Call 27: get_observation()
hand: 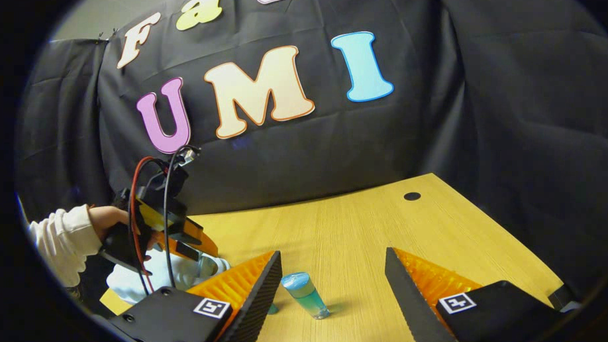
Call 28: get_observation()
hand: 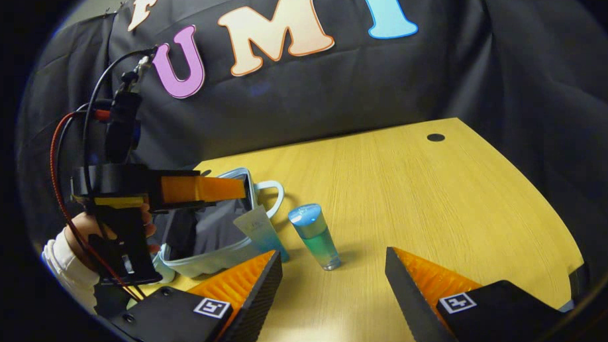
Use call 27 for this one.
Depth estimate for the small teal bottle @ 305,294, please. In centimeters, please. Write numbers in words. twenty-five centimetres
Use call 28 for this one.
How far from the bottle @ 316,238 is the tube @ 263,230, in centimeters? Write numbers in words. twelve centimetres
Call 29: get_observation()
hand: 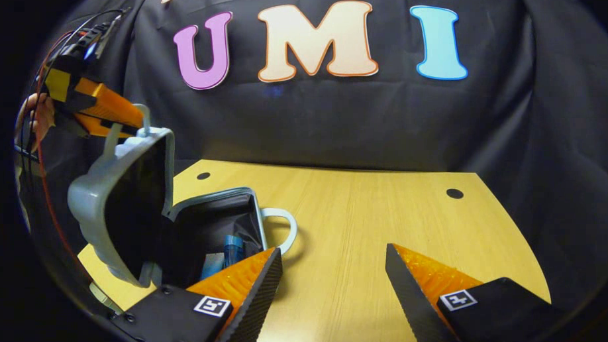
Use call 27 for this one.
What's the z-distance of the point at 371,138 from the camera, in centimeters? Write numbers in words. sixty-nine centimetres
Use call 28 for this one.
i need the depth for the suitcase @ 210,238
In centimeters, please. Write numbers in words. forty-three centimetres
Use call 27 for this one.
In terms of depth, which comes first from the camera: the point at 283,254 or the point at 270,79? the point at 283,254
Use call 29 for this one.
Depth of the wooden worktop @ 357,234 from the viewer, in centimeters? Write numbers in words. forty-four centimetres
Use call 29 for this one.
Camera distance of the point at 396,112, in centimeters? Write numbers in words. fifty-eight centimetres
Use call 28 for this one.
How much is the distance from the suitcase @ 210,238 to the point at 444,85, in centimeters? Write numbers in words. eighty-seven centimetres
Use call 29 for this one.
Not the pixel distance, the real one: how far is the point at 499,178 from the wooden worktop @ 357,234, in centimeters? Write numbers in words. sixty-five centimetres
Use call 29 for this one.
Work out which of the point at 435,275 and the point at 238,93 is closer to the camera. the point at 435,275
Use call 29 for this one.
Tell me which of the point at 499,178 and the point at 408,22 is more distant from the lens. the point at 499,178
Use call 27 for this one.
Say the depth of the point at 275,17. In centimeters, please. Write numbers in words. sixty-two centimetres
